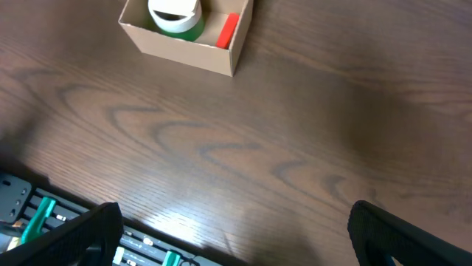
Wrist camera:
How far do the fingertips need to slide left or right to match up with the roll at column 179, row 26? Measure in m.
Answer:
Left by 0.097 m
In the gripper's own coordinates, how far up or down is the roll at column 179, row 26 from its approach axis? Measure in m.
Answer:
Up by 0.065 m
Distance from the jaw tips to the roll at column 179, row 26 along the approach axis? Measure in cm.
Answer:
Roughly 37.8 cm
